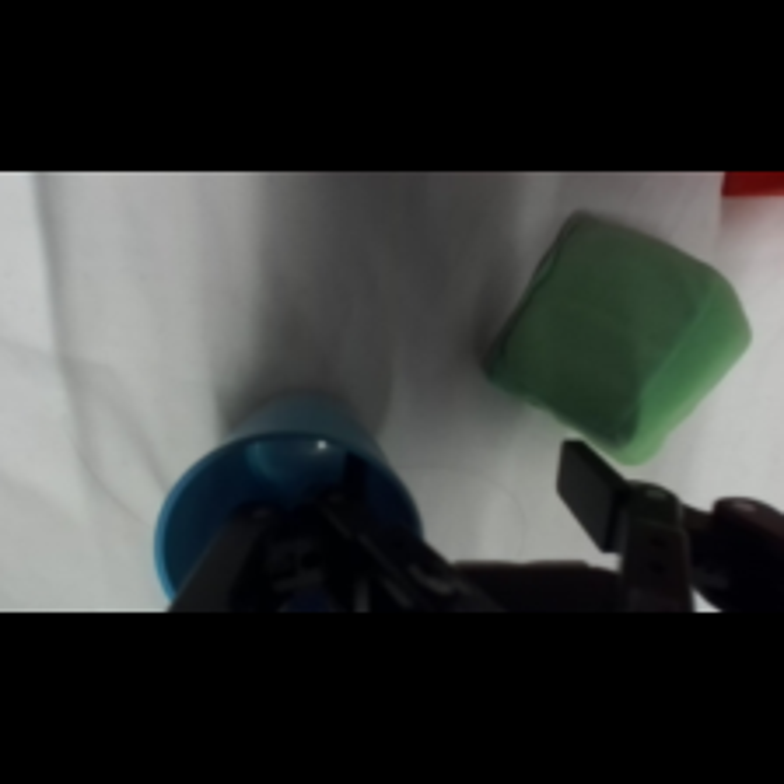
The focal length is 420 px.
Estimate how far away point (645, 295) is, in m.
0.167
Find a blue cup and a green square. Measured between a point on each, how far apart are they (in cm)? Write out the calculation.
Blue cup: pixel (295, 449), depth ≈ 20.4 cm
Green square: pixel (617, 334), depth ≈ 16.9 cm
Gap across the image ≈ 14.6 cm
Depth gap = 20.4 - 16.9 = 3.5 cm
Straight-line distance = sqrt(gap across the image^2 + depth gap^2) = sqrt(14.6^2 + 3.5^2) = 15.0 cm
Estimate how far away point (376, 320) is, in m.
0.195
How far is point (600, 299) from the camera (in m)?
0.173
